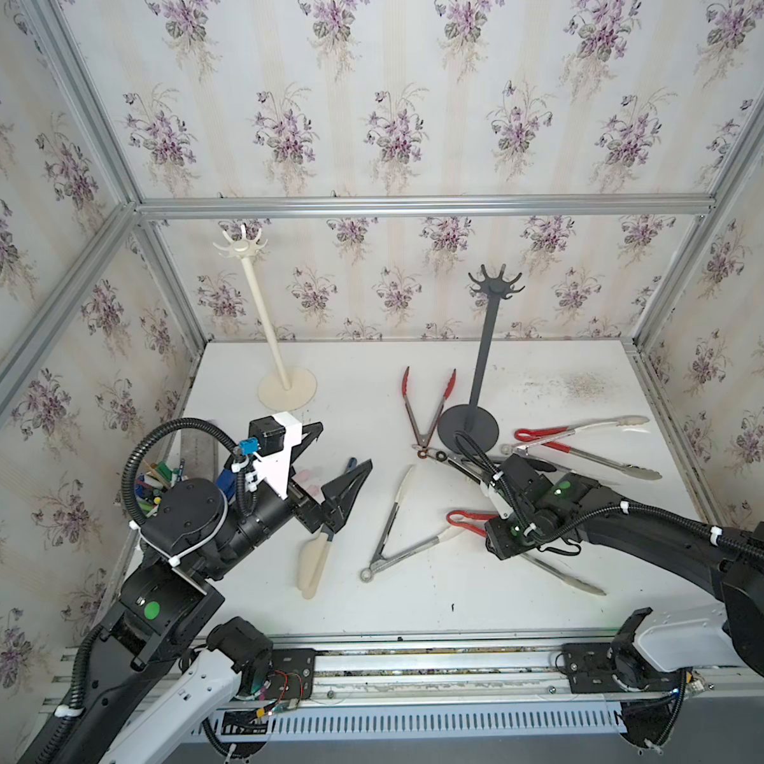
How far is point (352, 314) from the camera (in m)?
1.216
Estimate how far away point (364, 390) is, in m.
1.125
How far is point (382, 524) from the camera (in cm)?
90.8
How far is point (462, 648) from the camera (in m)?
0.780
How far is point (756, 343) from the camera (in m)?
0.900
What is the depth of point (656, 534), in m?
0.512
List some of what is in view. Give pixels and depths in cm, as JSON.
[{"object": "red tipped steel tongs", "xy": [423, 438], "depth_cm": 102.4}, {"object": "white tipped tongs at right", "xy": [621, 423], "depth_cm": 106.7}, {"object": "cream tipped steel tongs", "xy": [379, 560], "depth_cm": 85.1}, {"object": "cream utensil rack stand", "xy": [284, 390], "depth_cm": 111.8}]
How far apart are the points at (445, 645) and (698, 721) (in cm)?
40.0
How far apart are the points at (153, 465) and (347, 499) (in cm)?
49.0
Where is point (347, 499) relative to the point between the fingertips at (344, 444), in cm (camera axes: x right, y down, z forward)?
0.9, 6.0, -4.1
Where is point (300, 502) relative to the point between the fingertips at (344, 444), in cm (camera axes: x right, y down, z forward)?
-3.5, 5.1, -9.0
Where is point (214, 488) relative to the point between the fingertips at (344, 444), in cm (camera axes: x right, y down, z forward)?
-10.3, 2.3, -14.9
